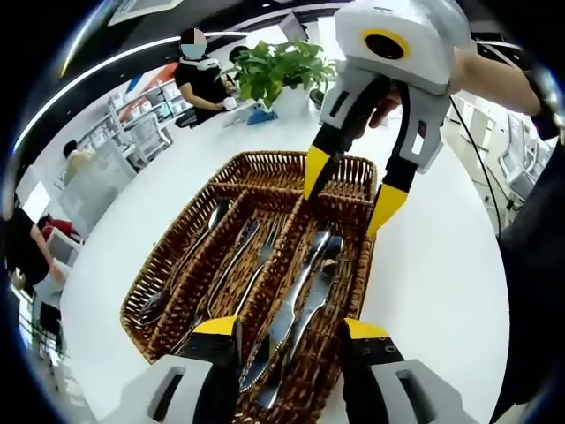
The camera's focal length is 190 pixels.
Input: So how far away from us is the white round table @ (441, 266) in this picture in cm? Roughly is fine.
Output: 18 centimeters
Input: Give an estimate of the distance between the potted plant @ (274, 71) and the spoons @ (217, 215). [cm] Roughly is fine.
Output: 47 centimeters
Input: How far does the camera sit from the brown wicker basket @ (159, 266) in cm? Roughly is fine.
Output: 21 centimeters
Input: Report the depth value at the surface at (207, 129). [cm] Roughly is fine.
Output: 75 centimeters
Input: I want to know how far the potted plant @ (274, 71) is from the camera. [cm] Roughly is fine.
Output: 40 centimeters
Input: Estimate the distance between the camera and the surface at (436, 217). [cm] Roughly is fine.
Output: 22 centimeters
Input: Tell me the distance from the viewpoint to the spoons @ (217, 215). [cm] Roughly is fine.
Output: 26 centimeters
